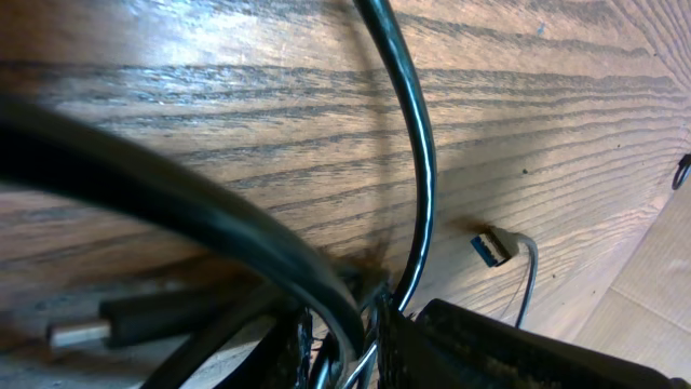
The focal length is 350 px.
The side of the gripper that the small plug at [495, 243] is on is the right.
Moving straight along its axis, the tool tip reaches the level of the small plug at [495, 243] after 5.3 cm.
